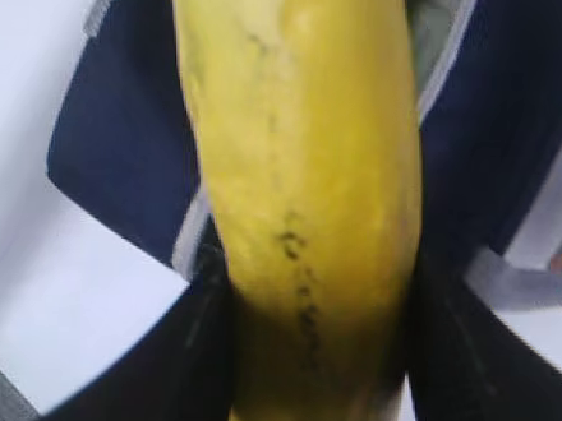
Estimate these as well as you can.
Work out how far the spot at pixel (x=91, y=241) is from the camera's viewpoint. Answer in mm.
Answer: 512
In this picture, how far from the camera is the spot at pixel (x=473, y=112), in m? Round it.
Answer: 0.20
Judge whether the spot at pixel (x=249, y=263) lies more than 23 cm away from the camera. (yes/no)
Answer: No.
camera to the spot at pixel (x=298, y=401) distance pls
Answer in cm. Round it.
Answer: 11
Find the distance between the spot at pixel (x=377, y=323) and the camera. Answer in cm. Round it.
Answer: 10
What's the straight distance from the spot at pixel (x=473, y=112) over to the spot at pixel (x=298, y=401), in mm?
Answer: 127
